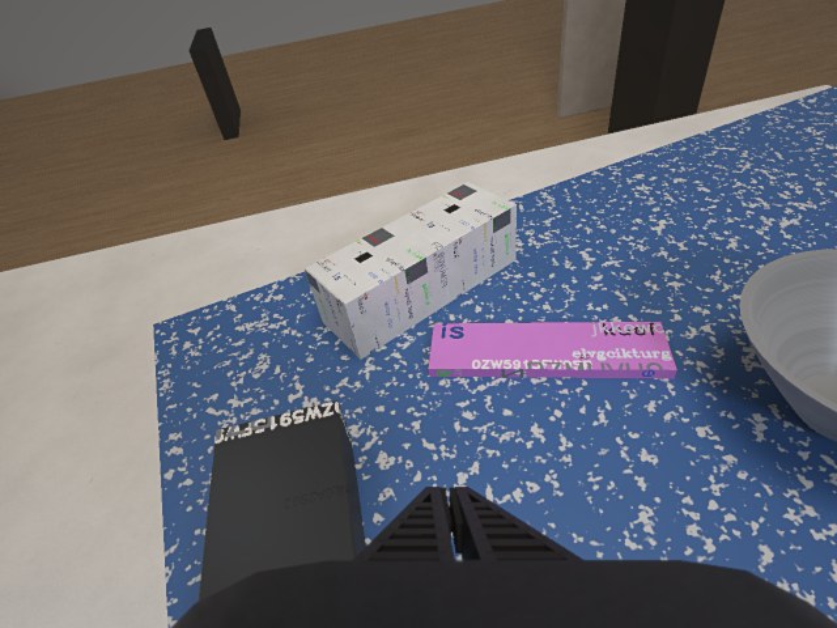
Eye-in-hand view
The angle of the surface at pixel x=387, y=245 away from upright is 90°.
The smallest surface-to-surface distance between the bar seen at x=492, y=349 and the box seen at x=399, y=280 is 0.5 inches.
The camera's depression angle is 43°.
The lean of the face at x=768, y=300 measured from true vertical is 32°.
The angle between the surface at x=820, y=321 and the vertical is 36°.
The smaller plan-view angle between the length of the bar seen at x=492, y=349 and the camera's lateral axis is 6°.
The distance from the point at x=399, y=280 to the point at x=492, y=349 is 2.3 inches.
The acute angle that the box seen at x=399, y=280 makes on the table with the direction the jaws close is 38°.
